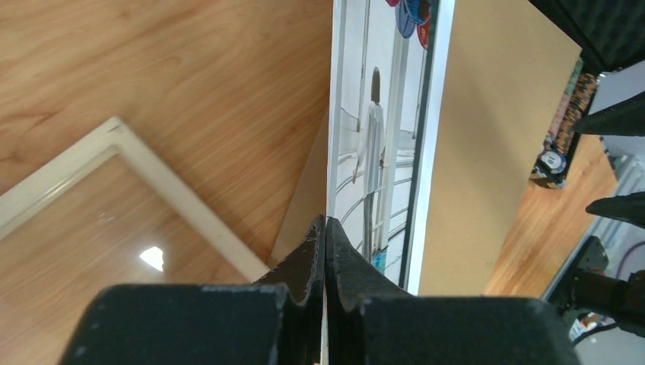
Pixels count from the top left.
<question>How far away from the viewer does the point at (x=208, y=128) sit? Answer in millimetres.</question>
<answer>The camera is 308mm from the point at (x=208, y=128).</answer>
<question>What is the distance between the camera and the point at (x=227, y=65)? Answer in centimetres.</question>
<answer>Maybe 31.5cm.</answer>
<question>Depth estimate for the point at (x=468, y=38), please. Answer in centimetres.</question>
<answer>38.2cm, roughly.</answer>
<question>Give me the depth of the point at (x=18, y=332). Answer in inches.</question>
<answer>It's about 9.9in away.</answer>
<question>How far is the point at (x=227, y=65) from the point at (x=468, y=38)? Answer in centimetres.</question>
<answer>About 27.6cm.</answer>
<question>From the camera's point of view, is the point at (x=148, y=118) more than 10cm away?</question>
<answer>yes</answer>
